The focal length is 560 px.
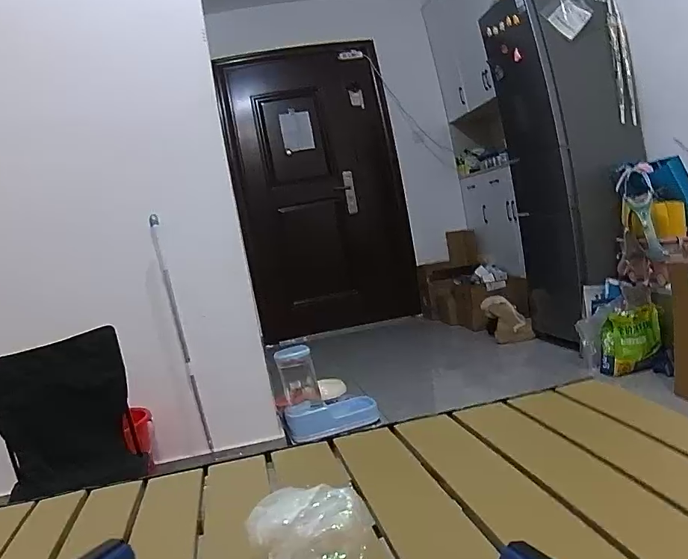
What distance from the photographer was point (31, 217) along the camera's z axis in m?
1.545

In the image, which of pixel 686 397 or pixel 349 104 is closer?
pixel 686 397

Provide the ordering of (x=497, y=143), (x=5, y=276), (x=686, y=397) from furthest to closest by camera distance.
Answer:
1. (x=497, y=143)
2. (x=686, y=397)
3. (x=5, y=276)

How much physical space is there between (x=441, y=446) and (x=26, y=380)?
3.405 feet

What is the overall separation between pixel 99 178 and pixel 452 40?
299.2 centimetres

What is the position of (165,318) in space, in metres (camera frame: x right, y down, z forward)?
(-0.540, 0.106, 1.629)

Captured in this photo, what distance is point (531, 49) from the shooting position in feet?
7.931

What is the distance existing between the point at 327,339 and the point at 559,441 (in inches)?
134.35

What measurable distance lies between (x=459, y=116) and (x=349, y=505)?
400.0 cm

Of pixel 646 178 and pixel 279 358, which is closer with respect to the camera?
pixel 279 358

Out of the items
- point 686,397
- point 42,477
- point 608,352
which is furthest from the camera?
point 608,352

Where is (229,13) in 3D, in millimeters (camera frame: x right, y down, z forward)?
(-828, -2113, 3901)

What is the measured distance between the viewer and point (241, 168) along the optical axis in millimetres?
3951

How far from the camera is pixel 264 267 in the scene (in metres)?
3.976

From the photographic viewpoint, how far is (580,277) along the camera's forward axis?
95.67 inches

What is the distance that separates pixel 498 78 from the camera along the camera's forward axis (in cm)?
278.6

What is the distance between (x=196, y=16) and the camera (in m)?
1.619

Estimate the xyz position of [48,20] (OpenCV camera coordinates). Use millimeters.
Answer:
(-936, -930, 1527)

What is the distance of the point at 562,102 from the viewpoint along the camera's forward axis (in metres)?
2.387

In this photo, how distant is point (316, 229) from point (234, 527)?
372.7cm

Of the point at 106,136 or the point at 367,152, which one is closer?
the point at 106,136

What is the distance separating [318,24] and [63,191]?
3.051 m

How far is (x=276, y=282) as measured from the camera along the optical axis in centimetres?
399.1
